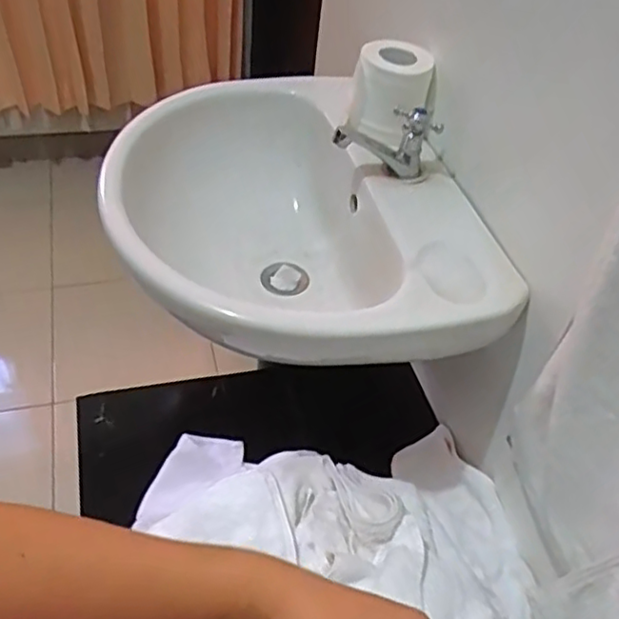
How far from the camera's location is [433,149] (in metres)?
0.809

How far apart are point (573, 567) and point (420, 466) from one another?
29.2cm

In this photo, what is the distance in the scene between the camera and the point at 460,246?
68.0 centimetres

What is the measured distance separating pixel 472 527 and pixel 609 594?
24.0 centimetres

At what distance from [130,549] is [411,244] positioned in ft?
1.441

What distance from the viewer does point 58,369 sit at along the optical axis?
5.751ft

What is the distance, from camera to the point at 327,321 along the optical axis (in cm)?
61.9

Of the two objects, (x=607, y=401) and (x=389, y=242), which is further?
(x=389, y=242)

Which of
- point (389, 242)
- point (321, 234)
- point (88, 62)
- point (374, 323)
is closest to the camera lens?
point (374, 323)

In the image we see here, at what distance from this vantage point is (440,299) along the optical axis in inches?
25.34

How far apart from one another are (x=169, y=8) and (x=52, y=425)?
1.276 m

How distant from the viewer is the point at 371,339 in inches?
25.02

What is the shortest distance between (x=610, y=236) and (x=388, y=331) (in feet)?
0.751

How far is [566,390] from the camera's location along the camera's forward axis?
549 millimetres

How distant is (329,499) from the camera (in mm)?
717

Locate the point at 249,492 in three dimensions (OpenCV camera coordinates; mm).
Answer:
(-64, 197, 694)

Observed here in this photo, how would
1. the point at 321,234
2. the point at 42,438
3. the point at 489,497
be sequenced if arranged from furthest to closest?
the point at 42,438, the point at 321,234, the point at 489,497

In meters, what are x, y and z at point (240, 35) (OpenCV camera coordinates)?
(-0.231, -0.917, 2.167)

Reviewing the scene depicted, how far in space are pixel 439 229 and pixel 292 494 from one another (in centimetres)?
32.9

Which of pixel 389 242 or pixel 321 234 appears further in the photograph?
pixel 321 234

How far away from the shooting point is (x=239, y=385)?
0.973m

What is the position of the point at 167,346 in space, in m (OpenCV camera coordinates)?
(-0.379, 0.098, 1.720)

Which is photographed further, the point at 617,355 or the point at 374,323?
the point at 374,323
